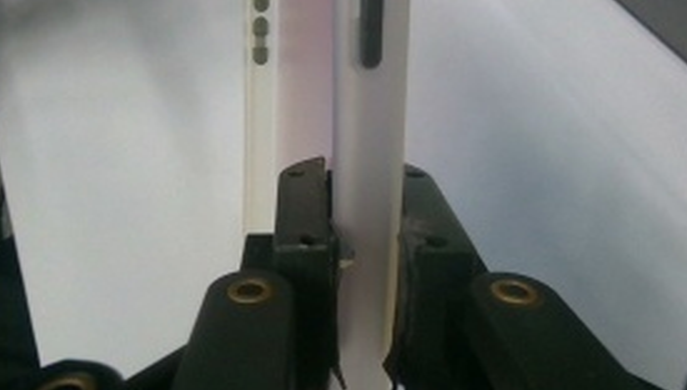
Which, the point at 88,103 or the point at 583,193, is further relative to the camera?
the point at 88,103

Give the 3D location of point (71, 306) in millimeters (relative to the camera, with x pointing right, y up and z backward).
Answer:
(-128, -52, -245)

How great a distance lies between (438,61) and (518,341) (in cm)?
20.8

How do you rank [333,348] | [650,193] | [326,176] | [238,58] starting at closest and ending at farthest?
[333,348]
[326,176]
[650,193]
[238,58]

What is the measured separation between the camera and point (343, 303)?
83 mm

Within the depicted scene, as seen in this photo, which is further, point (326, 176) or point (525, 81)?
point (525, 81)

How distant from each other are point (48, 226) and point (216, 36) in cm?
13.2

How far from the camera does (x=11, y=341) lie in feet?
1.05

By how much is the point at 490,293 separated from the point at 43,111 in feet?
0.96

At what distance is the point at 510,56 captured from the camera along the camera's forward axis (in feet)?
0.82

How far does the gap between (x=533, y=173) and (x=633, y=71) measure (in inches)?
2.46

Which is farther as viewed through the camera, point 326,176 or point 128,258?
point 128,258

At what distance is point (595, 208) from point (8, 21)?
0.35 meters

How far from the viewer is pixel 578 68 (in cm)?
24.1

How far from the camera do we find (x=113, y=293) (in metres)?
0.24

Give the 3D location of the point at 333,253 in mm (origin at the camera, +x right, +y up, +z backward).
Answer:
(-2, -8, -79)

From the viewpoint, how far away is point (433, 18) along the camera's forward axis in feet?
0.87

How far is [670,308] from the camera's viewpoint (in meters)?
0.20

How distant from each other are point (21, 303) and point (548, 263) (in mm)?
312

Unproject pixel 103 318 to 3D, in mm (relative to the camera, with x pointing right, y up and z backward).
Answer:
(-109, -56, -240)

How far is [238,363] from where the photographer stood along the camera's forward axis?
5.9cm

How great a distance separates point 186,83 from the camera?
0.28 meters

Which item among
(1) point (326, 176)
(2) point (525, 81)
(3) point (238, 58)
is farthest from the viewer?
(3) point (238, 58)
